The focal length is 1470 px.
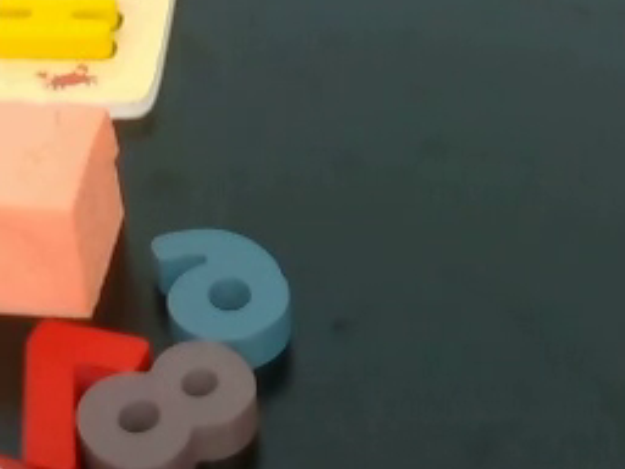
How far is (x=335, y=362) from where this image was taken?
0.326 meters

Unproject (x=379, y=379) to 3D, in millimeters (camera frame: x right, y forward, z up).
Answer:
(15, 323, -32)

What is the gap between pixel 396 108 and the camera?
38.8 centimetres

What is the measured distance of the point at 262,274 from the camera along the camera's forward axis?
33.1 cm

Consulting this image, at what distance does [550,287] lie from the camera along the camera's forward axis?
1.121ft

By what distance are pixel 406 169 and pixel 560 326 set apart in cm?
6.3

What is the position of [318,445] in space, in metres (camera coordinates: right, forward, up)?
(0.001, 0.311, -0.044)

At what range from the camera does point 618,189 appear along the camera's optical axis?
0.365m

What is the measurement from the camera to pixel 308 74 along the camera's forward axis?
399 millimetres

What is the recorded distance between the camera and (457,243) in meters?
0.353

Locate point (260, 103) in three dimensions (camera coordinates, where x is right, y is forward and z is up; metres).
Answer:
(-0.014, 0.390, 0.035)

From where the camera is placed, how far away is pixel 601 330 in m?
0.332

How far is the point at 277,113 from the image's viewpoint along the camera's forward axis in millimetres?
388
